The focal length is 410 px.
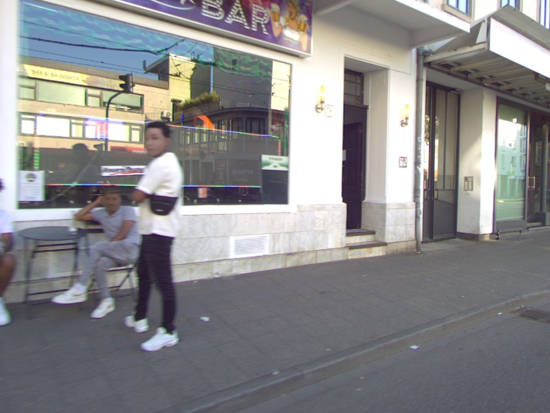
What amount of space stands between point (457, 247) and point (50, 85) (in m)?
9.43

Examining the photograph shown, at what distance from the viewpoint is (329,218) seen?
683cm

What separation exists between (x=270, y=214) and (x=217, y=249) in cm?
97

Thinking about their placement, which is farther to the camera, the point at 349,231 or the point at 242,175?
the point at 349,231

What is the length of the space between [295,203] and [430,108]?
16.5 ft

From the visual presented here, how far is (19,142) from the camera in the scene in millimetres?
4315

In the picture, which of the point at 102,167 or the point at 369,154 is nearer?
the point at 102,167

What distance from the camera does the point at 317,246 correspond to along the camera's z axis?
6.73 m

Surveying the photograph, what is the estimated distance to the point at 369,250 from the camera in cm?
736

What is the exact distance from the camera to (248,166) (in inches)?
234

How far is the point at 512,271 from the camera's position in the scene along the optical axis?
27.8 ft

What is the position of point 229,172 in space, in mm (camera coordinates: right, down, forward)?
(-629, -460, 5736)

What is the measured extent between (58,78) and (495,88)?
10.1 meters

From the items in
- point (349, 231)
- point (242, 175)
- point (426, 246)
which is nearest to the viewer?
point (242, 175)

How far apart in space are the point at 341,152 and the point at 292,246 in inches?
113

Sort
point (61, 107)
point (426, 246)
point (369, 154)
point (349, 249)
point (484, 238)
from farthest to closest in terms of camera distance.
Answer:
1. point (61, 107)
2. point (484, 238)
3. point (426, 246)
4. point (369, 154)
5. point (349, 249)

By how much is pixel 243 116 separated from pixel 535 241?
7475mm

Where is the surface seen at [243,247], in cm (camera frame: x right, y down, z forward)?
(-43, 56, 590)

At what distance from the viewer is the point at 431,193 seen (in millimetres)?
9556

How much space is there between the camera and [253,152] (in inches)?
235

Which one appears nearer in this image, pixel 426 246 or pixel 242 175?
pixel 242 175

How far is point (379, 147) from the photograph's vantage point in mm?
7848

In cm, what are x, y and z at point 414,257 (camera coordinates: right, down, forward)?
(257, 89, 756)
